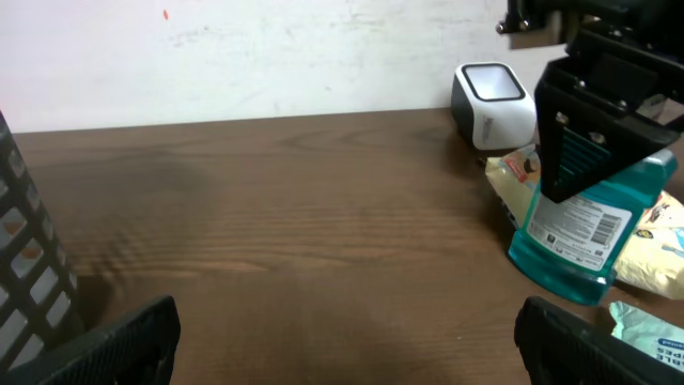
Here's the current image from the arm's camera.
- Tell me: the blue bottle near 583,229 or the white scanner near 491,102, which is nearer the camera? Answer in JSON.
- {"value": "blue bottle"}
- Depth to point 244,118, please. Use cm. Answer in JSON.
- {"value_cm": 58.5}
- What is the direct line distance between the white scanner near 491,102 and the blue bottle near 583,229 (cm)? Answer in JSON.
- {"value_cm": 26.1}
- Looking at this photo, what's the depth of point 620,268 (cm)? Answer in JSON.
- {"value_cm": 27.0}
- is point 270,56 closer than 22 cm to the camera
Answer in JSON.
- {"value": false}
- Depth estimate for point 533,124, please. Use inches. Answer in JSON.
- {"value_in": 18.1}
